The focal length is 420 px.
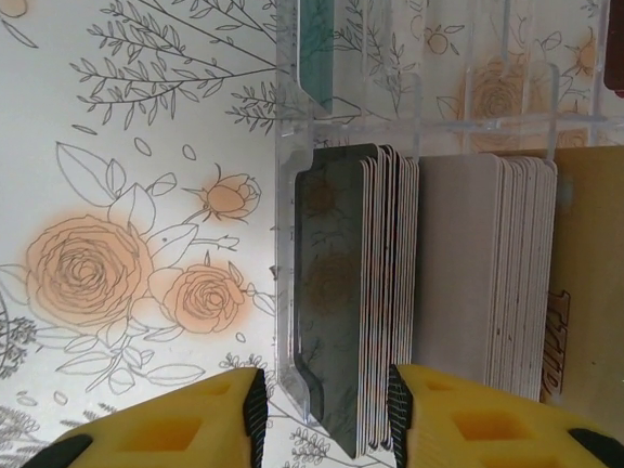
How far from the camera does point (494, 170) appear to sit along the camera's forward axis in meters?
0.111

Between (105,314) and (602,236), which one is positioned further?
(105,314)

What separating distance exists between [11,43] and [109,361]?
11.1 centimetres

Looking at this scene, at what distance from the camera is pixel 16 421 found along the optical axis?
15.1 cm

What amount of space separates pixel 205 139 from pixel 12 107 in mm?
61

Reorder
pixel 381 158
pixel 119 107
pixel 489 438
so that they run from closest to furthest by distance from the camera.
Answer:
pixel 489 438 < pixel 381 158 < pixel 119 107

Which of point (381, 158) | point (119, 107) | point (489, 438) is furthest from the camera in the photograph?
point (119, 107)

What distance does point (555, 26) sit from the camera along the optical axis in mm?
178

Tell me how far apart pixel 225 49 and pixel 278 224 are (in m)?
0.066

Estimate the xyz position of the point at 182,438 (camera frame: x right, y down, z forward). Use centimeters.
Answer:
(-2.2, 3.5, 7.3)

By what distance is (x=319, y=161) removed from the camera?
0.129 meters

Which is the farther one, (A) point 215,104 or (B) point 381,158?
(A) point 215,104

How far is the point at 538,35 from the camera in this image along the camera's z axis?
0.580 ft

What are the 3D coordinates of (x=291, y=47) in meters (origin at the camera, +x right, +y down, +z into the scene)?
(-0.007, -0.069, 0.154)

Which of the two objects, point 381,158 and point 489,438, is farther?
point 381,158

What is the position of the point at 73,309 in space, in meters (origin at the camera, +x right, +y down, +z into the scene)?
(-0.084, 0.026, 0.150)

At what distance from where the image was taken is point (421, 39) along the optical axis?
0.165 meters

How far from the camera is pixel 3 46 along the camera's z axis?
5.28 inches

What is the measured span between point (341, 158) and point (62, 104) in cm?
9.6

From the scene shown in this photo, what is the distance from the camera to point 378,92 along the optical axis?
164 millimetres

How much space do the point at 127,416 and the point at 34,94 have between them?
11.7 centimetres

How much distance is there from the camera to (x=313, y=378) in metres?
0.138

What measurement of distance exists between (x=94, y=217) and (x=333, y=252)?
85mm
